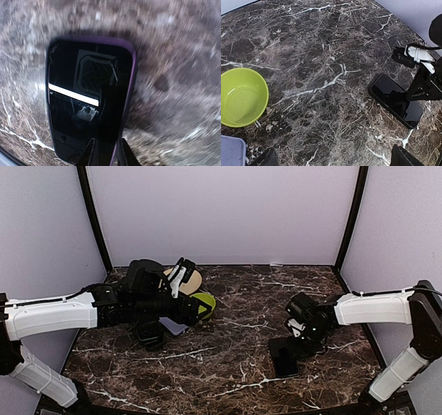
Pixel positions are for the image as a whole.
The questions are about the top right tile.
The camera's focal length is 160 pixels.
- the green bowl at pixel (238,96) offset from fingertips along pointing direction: 17.4 cm.
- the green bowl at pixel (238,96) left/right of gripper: Left.
